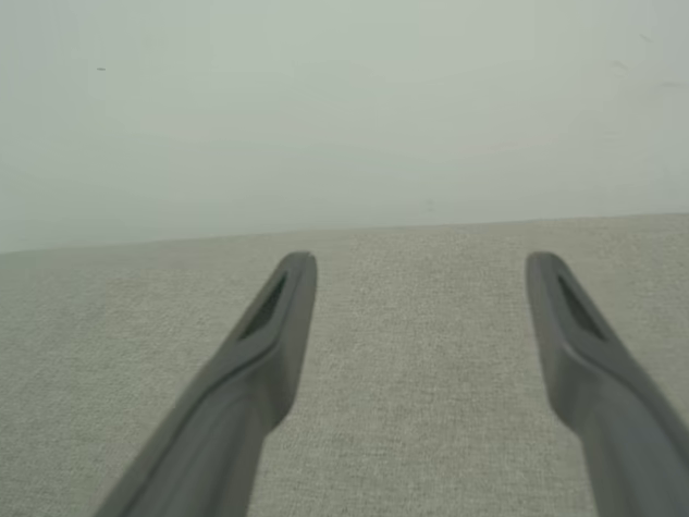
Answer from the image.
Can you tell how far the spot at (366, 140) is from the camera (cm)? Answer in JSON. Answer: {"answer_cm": 63.3}
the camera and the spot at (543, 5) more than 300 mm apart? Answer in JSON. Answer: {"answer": true}
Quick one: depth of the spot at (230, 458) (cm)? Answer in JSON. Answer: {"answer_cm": 7.2}
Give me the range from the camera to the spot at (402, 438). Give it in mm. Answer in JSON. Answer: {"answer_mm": 281}
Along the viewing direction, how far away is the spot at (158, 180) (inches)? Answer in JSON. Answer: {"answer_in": 29.2}
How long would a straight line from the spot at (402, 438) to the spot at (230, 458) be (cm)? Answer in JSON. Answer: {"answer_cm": 22.4}
